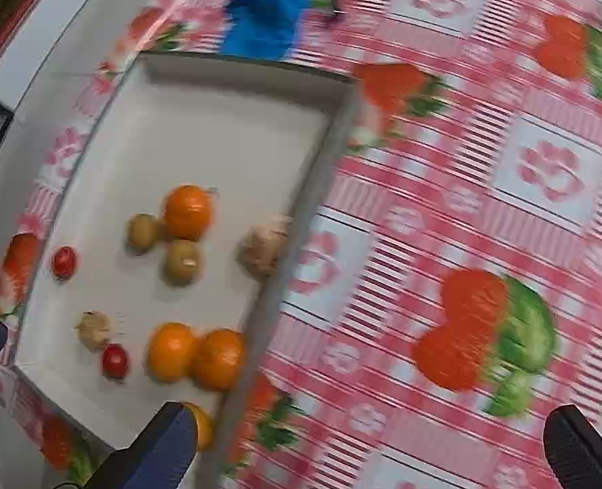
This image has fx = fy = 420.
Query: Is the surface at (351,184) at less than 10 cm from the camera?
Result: no
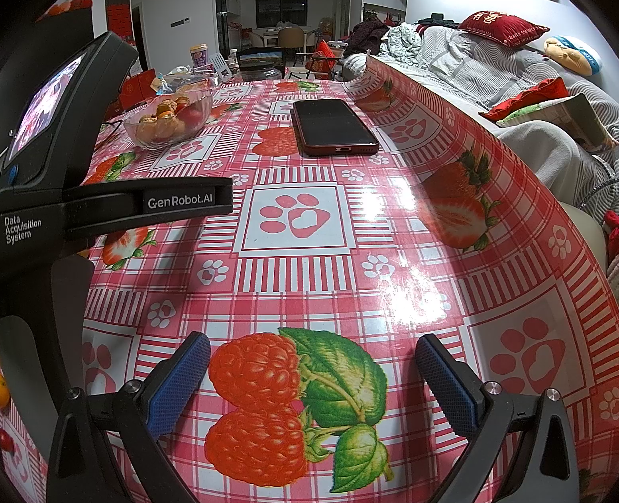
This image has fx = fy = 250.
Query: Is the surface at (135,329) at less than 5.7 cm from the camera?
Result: no
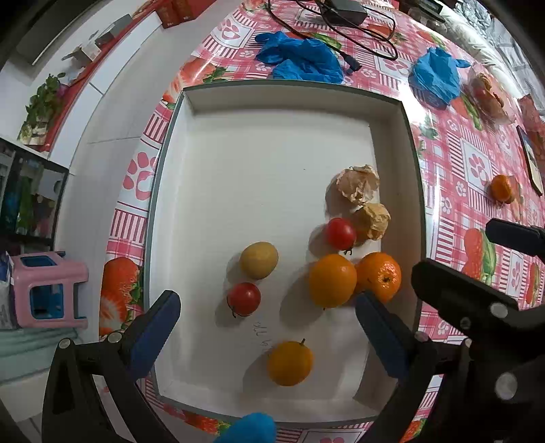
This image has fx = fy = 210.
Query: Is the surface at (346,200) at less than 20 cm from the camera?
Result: yes
